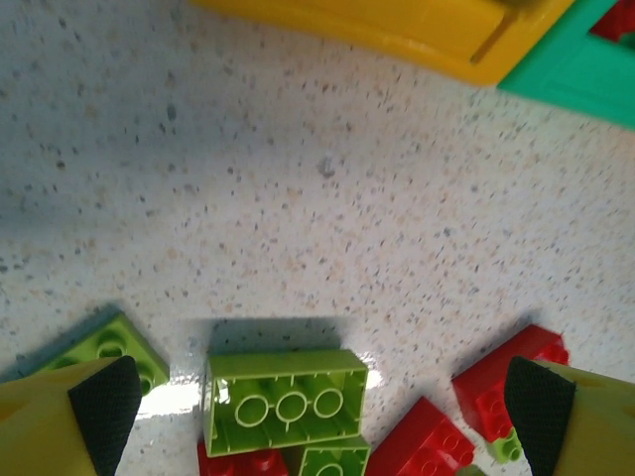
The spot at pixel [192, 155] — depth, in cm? Maybe 14.5 centimetres.
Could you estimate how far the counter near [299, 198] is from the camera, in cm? Its depth is about 16.3 centimetres.
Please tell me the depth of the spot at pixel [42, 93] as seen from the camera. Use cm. Maybe 12.6 centimetres.
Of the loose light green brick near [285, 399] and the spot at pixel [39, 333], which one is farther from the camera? I'd go with the loose light green brick near [285, 399].
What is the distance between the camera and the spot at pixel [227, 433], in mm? Depth: 148 millimetres.
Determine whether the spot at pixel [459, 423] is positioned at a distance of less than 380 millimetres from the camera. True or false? True.
